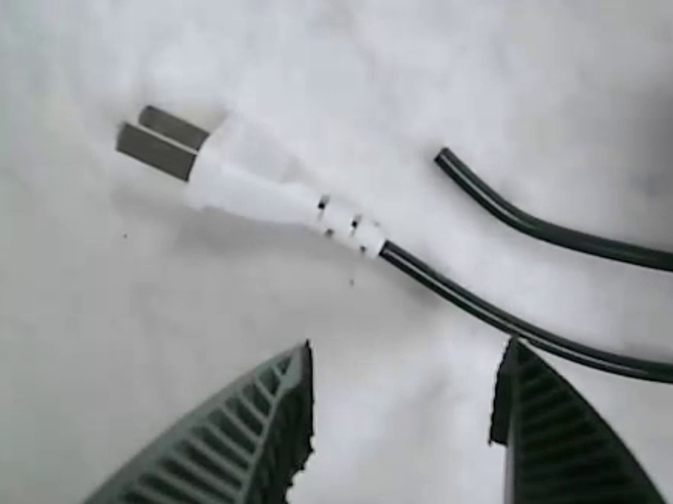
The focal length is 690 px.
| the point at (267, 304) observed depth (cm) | 14.9 |
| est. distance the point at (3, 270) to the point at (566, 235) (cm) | 12.3 |
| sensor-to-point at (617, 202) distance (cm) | 13.2 |
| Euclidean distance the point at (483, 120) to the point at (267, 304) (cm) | 5.9 |
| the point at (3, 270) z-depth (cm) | 16.0 |
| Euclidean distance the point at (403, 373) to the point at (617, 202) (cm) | 5.5 |
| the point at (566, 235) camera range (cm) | 13.3 |
